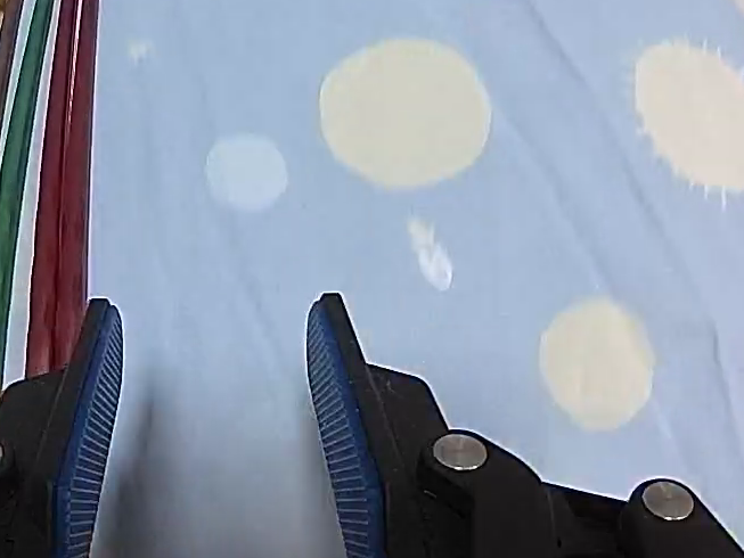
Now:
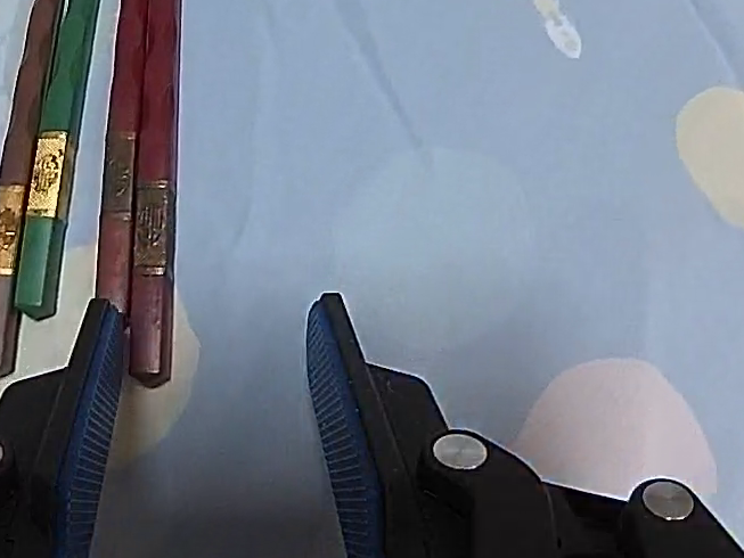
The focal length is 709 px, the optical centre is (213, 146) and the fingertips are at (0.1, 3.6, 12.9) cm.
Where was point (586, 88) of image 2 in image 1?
[454, 318]
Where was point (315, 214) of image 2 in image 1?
[206, 441]
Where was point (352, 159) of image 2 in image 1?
[237, 397]
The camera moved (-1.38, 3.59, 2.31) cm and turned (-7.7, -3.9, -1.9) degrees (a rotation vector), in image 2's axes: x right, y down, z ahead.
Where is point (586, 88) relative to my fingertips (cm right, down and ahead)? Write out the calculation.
In image 1: (454, 318)
Lens distortion: too large to triangulate
Depth: about 14.4 cm
Right of the camera: about 8.4 cm
Down from the camera: about -1.3 cm
Offset = (right, down, depth) - fingertips = (8.4, -1.3, 14.4) - (0.1, 3.6, 12.9) = (8.3, -4.9, 1.5) cm
Between the fingers? no
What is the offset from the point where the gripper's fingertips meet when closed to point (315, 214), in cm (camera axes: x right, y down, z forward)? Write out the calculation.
In image 1: (206, 441)
Lens distortion: too large to triangulate
Depth: about 14.0 cm
Right of the camera = (x - centre x) * depth / focal length = (315 - 213) * 14.0 / 709 = 2.0 cm
Down from the camera = (y - centre y) * depth / focal length = (214 - 146) * 14.0 / 709 = 1.3 cm
Offset = (right, down, depth) - fingertips = (2.0, 1.3, 14.0) - (0.1, 3.6, 12.9) = (1.9, -2.3, 1.1) cm
Between the fingers? no
